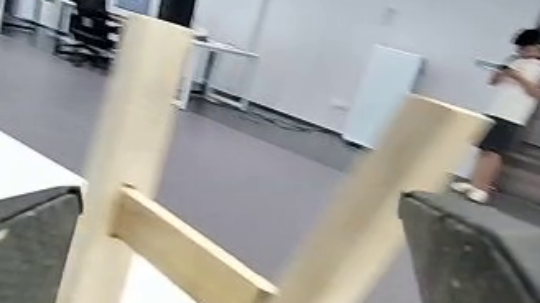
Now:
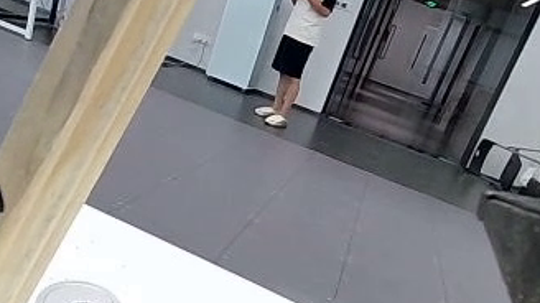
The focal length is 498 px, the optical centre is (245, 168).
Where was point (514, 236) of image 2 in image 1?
on the gripper
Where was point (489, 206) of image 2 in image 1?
on the gripper
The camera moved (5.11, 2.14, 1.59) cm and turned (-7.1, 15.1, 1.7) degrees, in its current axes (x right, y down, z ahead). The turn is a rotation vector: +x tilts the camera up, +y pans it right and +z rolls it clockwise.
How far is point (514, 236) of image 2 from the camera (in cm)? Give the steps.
Match in image 1: it moves with the camera, so can't triangulate
Estimated depth ~ 8.2 cm
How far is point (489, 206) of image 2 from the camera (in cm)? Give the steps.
Match in image 1: it moves with the camera, so can't triangulate
Estimated depth ~ 8.9 cm
